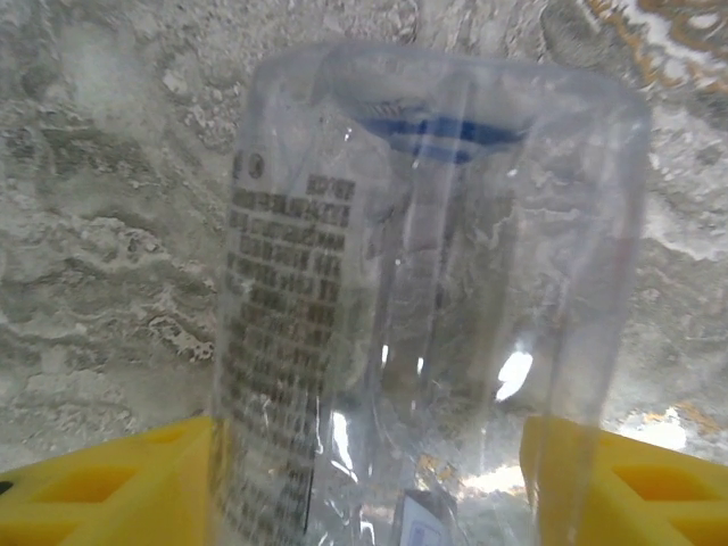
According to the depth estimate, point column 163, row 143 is 0.091 m from the camera.
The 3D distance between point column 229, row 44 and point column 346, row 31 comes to 0.023 m.
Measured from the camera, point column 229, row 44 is 0.087 m away.
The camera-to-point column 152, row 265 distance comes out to 0.096 m.
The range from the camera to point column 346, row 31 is 0.087 m.
